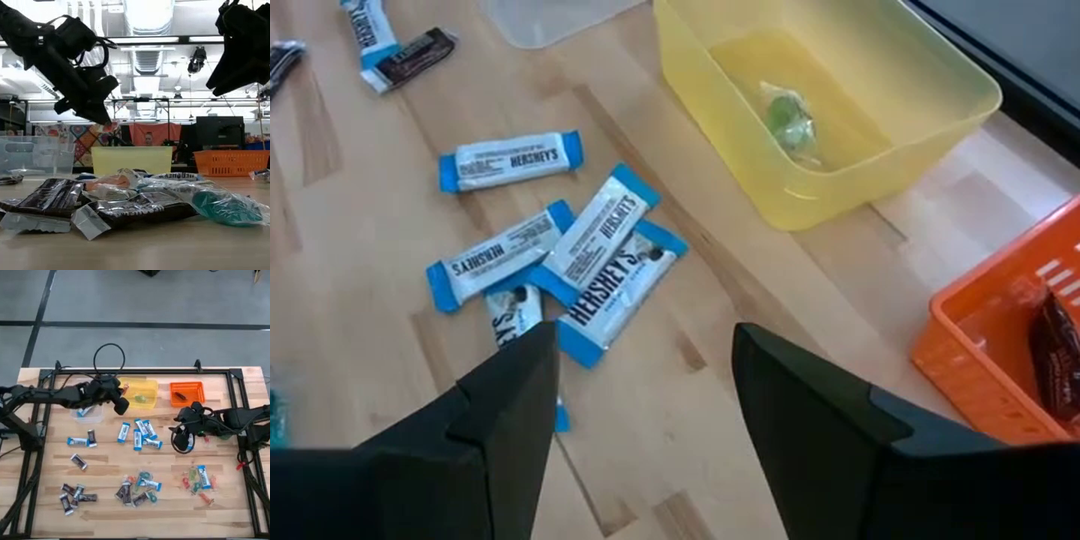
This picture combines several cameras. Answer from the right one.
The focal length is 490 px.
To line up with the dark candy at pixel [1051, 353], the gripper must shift right.
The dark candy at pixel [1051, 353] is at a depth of 24 centimetres.
